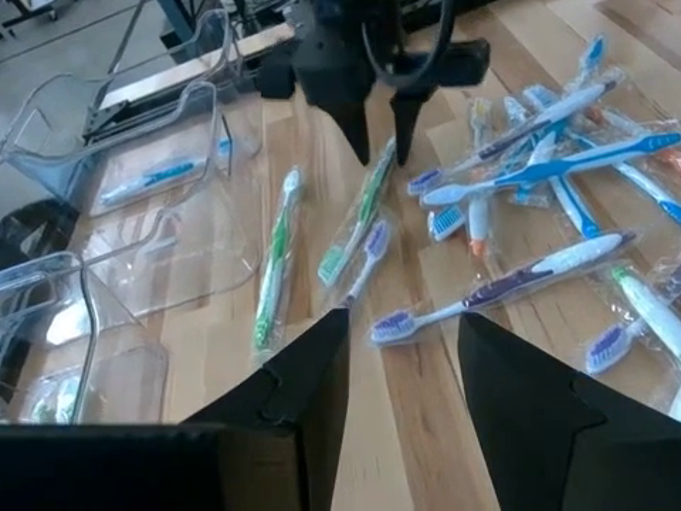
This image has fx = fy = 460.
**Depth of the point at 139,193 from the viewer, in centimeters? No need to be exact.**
54 centimeters

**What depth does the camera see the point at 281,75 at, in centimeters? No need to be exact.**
38 centimeters

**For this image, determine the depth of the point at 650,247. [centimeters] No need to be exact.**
28 centimeters

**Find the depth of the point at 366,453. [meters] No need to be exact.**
0.27 meters

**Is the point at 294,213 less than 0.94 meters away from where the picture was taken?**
yes

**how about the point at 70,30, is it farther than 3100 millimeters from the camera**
yes

